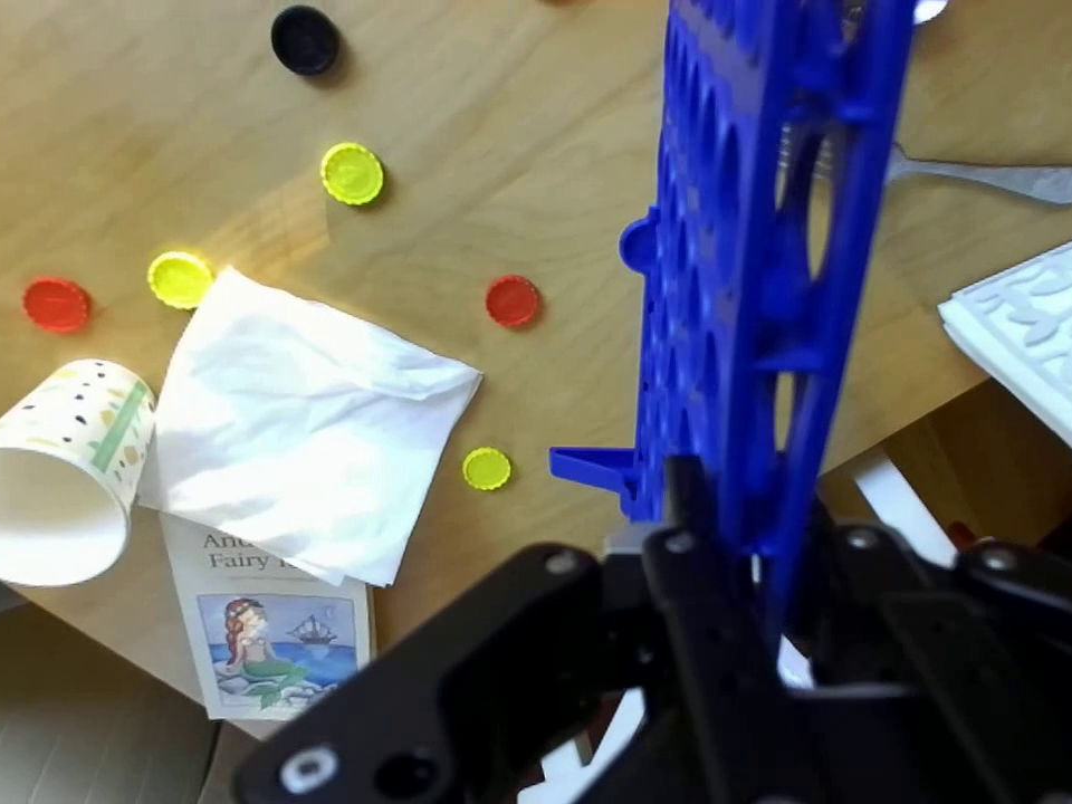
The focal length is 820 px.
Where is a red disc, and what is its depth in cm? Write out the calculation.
Location: (56, 299)
Opposite edges: (24, 305), (88, 305)
Size in the image = 88 - 24 = 64 px
Real size ≈ 3.3 cm
Distance = focal length * real size / size in the image = 820 * 3.3 / 64 = 42.3 cm
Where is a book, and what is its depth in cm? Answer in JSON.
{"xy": [279, 627], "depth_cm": 56.9}
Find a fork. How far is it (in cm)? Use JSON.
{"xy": [1049, 182], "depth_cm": 50.5}
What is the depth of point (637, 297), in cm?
50.6
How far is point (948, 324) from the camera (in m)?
0.539
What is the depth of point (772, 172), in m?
0.106
